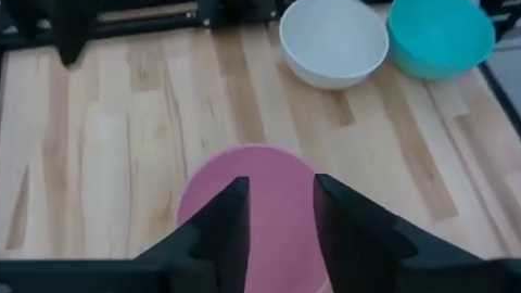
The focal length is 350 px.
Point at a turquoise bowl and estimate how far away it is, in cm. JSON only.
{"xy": [441, 28], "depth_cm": 55.1}
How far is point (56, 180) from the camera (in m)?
0.445
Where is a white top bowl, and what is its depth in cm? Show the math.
Location: (334, 38)
Edge pixels: (287, 54), (383, 23)
Size in the image = sqrt((383 - 287)^2 + (54 - 23)^2) = 101 px
True size ≈ 14.0 cm
Distance from the camera = focal length * true size / size in the image = 350 * 14.0 / 101 = 48.5 cm
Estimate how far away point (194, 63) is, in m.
0.539
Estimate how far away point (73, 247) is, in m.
0.409
